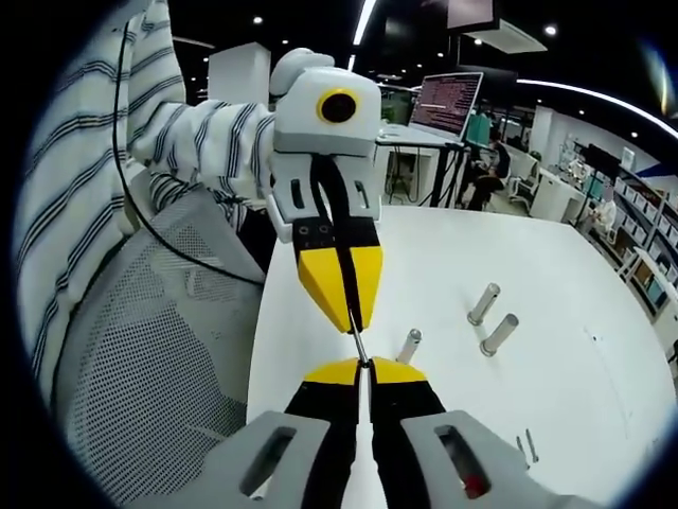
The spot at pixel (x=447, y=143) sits 50 cm from the camera.
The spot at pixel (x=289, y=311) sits 28 cm from the camera.
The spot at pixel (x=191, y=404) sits 14 cm from the camera.
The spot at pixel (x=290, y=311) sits 28 cm from the camera.
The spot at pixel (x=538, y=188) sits 229 cm from the camera.
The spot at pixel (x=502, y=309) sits 30 cm from the camera.
